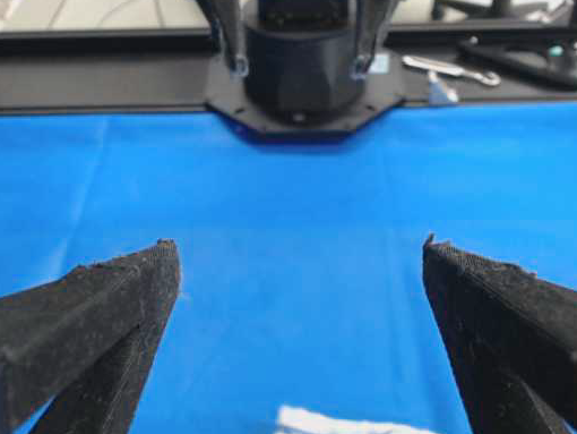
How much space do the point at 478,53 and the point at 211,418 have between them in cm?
56.5

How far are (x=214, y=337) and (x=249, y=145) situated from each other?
0.238 m

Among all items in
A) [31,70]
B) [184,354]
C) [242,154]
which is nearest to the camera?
[184,354]

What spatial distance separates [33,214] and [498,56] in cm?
53.6

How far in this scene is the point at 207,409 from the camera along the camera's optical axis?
1.520 feet

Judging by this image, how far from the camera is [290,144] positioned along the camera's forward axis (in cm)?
69.1

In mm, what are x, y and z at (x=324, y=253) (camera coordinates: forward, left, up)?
(573, -28, -29)

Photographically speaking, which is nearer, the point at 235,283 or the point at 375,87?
the point at 235,283

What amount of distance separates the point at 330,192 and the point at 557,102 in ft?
0.893

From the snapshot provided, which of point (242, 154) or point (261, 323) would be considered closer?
point (261, 323)

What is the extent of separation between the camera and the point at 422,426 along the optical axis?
0.445m

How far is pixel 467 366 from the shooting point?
13.7cm

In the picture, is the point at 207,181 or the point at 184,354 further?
the point at 207,181

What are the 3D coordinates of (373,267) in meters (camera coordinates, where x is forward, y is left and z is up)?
(0.559, -0.066, -0.040)

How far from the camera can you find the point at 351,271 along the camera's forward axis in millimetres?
557

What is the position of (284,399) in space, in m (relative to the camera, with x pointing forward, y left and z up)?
(0.467, 0.003, -0.119)

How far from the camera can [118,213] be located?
621mm

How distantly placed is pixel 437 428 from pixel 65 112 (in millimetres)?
504

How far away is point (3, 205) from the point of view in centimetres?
63.4

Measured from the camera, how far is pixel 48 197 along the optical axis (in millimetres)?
641

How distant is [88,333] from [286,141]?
1.933 feet

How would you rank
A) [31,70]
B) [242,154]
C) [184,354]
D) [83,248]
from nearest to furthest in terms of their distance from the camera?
1. [184,354]
2. [83,248]
3. [242,154]
4. [31,70]

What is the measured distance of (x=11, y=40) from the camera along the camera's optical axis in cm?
87.9
